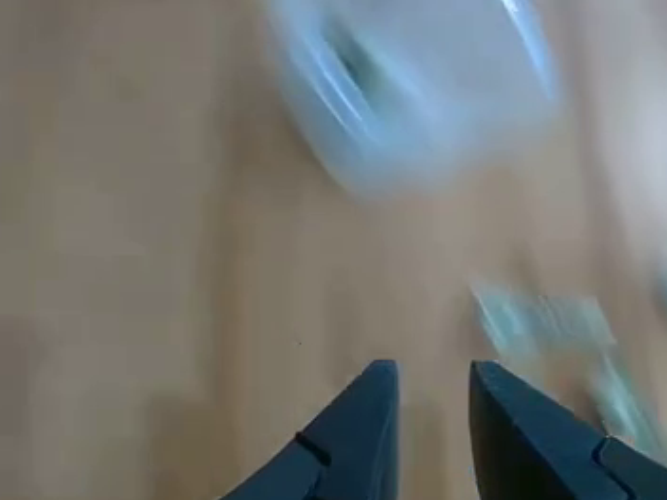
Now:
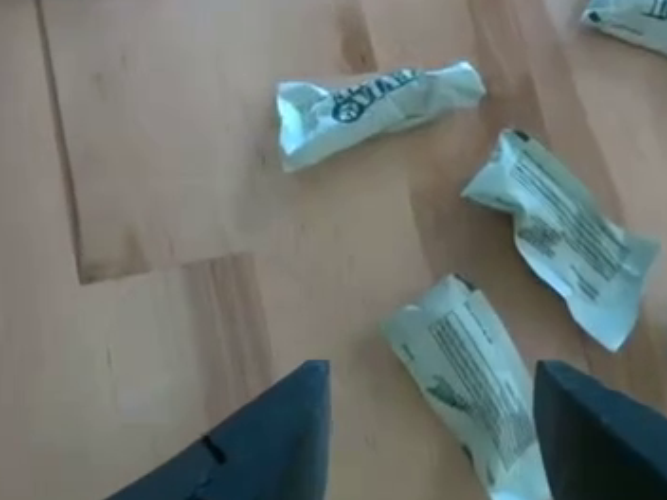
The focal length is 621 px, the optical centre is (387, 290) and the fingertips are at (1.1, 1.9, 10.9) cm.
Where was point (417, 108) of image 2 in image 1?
[568, 324]
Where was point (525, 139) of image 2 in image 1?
[616, 360]
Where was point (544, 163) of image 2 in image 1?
[629, 381]
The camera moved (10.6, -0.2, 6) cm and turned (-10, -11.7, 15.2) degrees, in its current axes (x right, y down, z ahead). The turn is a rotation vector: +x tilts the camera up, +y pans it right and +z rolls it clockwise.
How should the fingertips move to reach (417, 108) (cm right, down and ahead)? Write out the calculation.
In image 1: (568, 324)
Lens distortion: small
With the camera's turn undone = (568, 324) rotated by (10, 11.7, -15.2) degrees = (707, 143)
Disparity in x = 707 - 417 = 290 px
Pixels from centre = 707 - 387 = 320 px
Depth = (focal length * move right - pixels from centre * move ahead) / disparity = (621 * 10.6 - 320 * 6) / 290 = (6582.6 - 1920) / 290 = 4662.6 / 290 = 16.1 cm
Right of the camera = (x - centre x) * depth / focal length = (417 - 387) * 16.1 / 621 = 0.8 cm
Down from the camera = (y - centre y) * depth / focal length = (108 - 290) * 16.1 / 621 = -4.7 cm
Offset = (right, down, depth) - fingertips = (0.8, -4.7, 16.1) - (1.1, 1.9, 10.9) = (-0.3, -6.6, 5.2) cm
Between the fingers? no
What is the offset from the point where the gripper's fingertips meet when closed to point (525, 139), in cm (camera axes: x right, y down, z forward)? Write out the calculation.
In image 1: (616, 360)
Lens distortion: small
With the camera's turn undone = (616, 360) rotated by (10, 11.7, -15.2) degrees = (771, 166)
Disparity in x = 771 - 525 = 246 px
Pixels from centre = 771 - 387 = 384 px
Depth = (focal length * move right - pixels from centre * move ahead) / disparity = (621 * 10.6 - 384 * 6) / 246 = (6582.6 - 2304) / 246 = 4278.6 / 246 = 17.4 cm
Right of the camera = (x - centre x) * depth / focal length = (525 - 387) * 17.4 / 621 = 3.9 cm
Down from the camera = (y - centre y) * depth / focal length = (139 - 290) * 17.4 / 621 = -4.2 cm
Offset = (right, down, depth) - fingertips = (3.9, -4.2, 17.4) - (1.1, 1.9, 10.9) = (2.8, -6.1, 6.5) cm
Between the fingers? no
